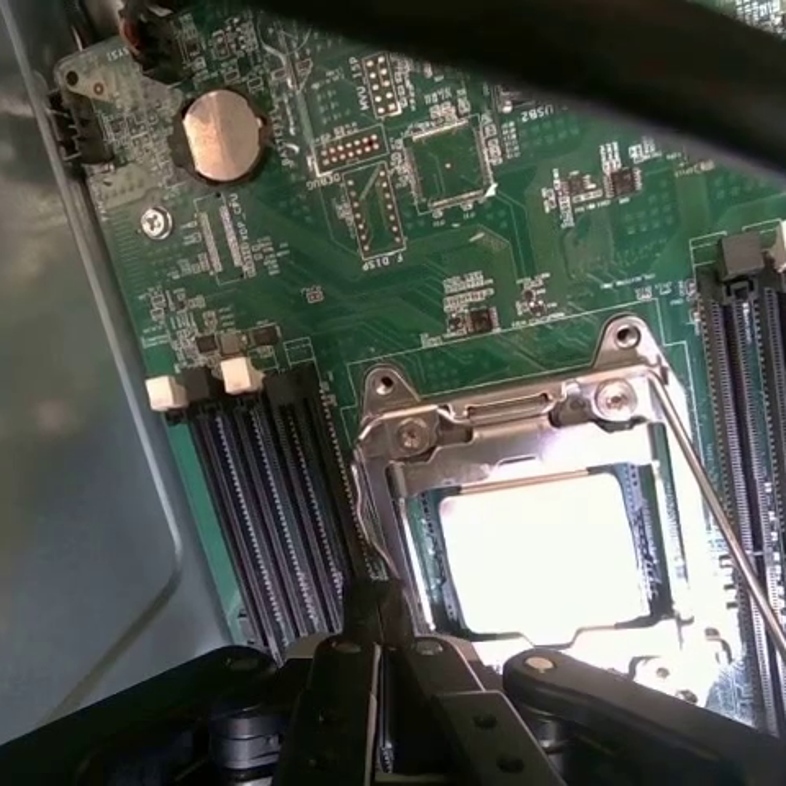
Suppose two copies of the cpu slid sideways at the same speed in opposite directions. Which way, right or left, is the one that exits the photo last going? Left
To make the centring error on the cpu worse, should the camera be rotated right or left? Left
